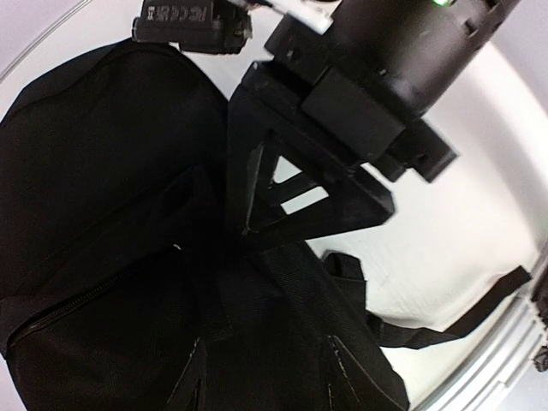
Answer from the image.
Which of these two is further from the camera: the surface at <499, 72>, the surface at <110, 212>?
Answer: the surface at <499, 72>
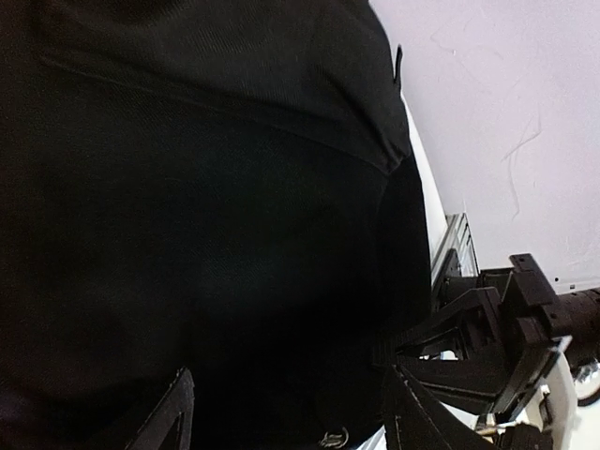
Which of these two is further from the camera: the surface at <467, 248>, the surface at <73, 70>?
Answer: the surface at <467, 248>
